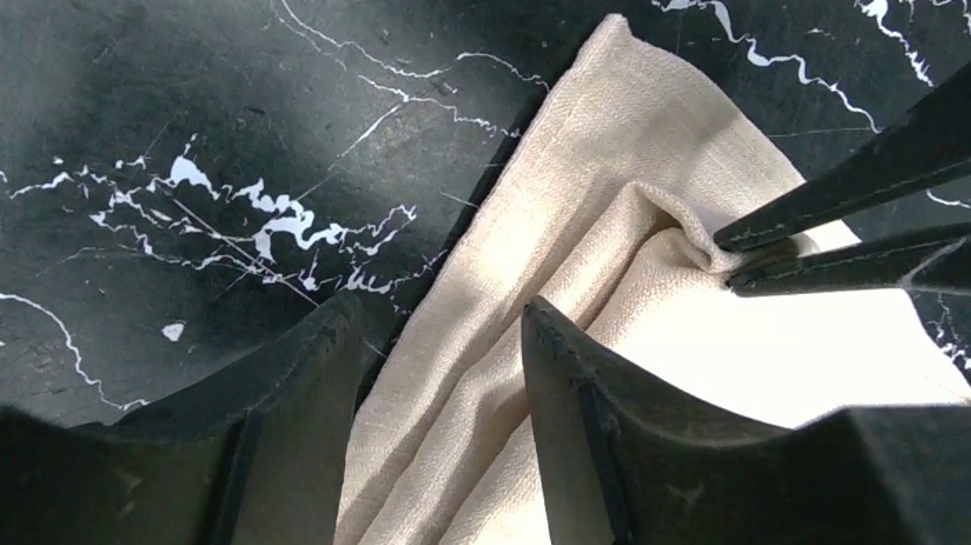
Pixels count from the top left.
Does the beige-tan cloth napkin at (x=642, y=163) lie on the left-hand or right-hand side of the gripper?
right

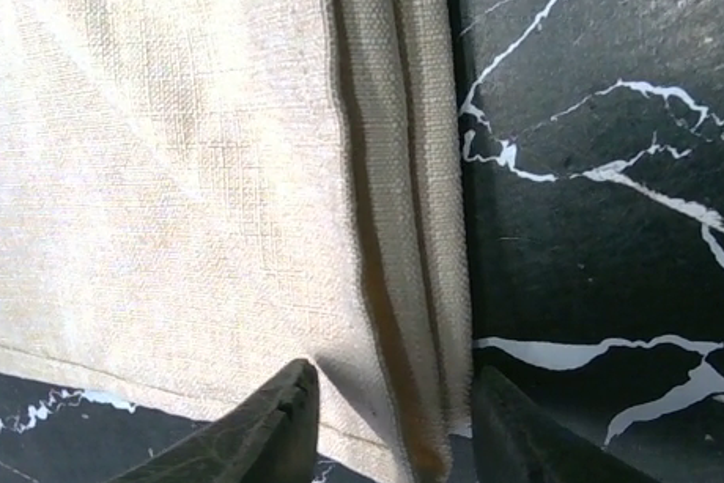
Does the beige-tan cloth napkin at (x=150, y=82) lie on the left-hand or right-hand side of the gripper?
left

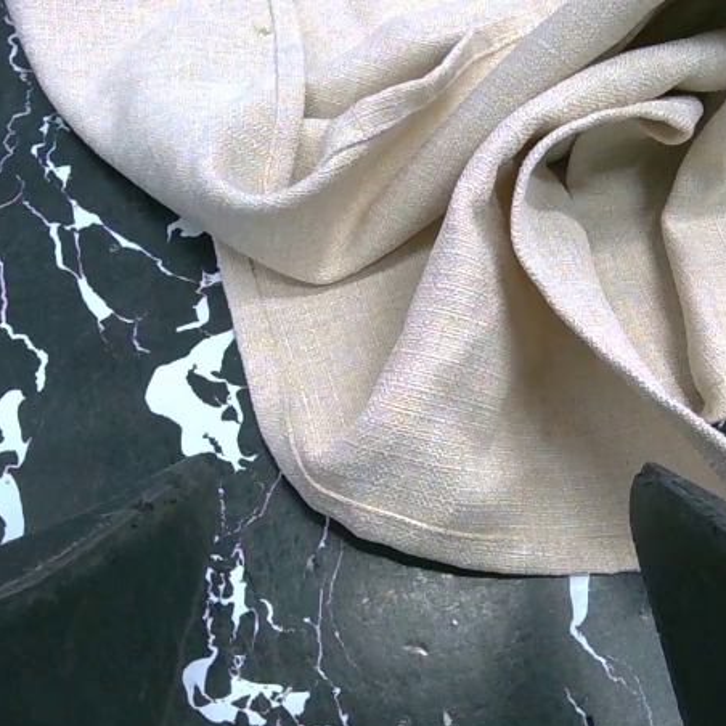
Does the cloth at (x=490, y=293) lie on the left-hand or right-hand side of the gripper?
right

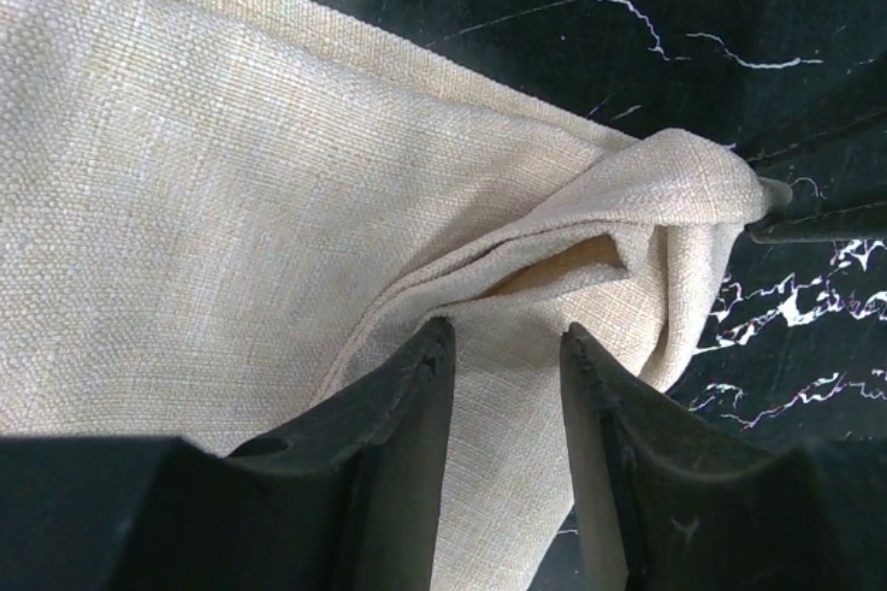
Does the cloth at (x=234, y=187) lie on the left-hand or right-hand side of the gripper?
left

